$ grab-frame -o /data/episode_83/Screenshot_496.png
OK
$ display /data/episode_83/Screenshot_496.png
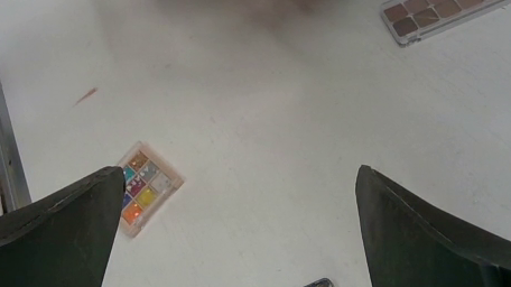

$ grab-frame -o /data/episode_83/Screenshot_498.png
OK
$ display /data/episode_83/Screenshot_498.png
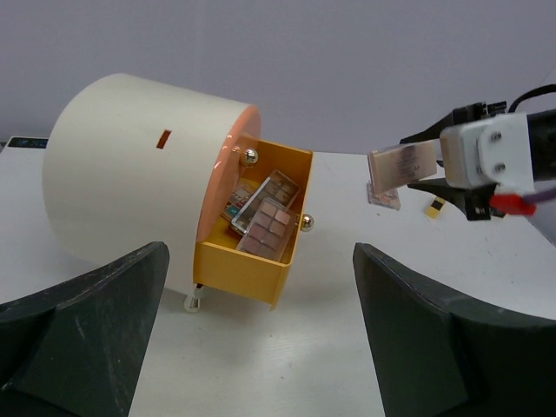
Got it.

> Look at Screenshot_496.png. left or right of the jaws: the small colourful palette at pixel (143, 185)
left
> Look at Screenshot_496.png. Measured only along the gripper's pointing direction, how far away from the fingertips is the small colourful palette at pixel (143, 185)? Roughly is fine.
0.14 m
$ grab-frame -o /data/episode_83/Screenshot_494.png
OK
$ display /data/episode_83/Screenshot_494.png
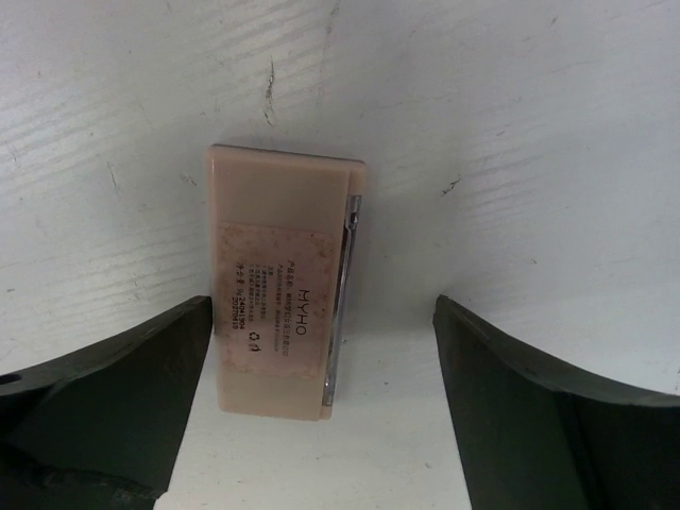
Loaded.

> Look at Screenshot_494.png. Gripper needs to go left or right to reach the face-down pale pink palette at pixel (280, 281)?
left
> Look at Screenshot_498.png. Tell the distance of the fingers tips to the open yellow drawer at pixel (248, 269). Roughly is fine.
0.19 m
